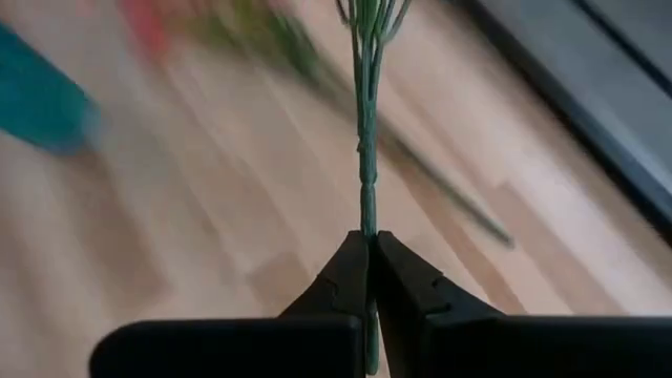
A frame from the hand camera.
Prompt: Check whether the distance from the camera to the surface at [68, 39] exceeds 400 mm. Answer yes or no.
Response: no

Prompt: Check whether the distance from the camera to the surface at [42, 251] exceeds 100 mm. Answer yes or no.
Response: yes

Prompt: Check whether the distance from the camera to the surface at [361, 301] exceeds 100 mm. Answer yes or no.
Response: no

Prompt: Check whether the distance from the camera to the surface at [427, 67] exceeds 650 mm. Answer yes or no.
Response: no

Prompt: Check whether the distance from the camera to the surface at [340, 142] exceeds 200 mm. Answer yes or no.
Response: yes

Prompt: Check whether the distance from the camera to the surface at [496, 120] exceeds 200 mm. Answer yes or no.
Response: yes

